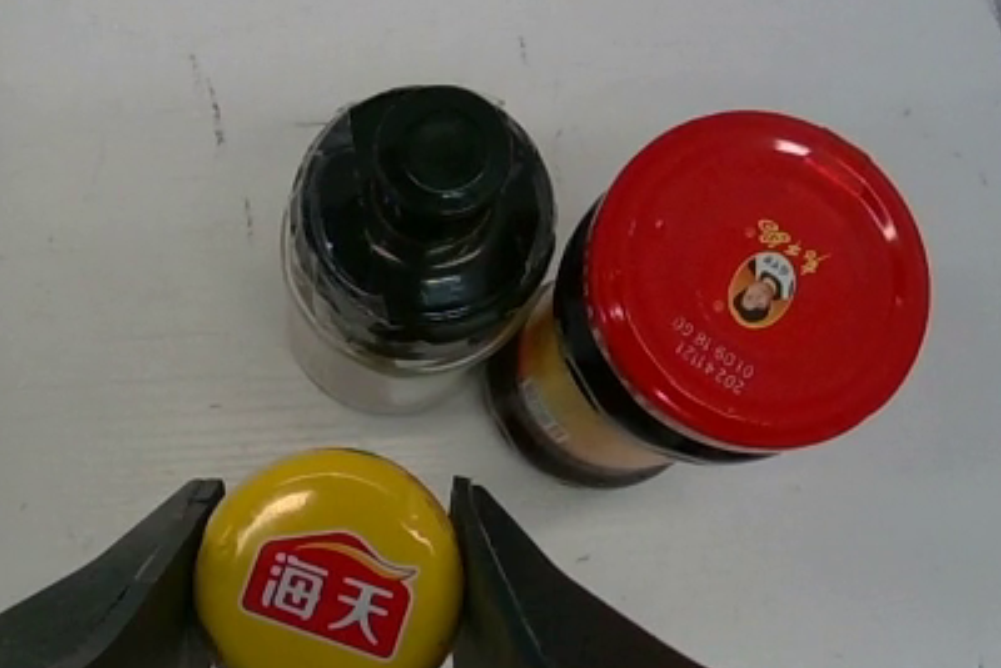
Input: Let's figure out how wide the red jar lid is.
Output: 6 centimeters
Input: So how far away from us is the red jar lid in this picture?
Output: 18 centimeters
Input: Judging from the image, how far is the red jar lid at x=759, y=261 from the yellow bottle cap at x=331, y=561?
Output: 11 centimeters
Input: If I'm looking through this camera, how far away is the yellow bottle cap?
Output: 12 centimeters
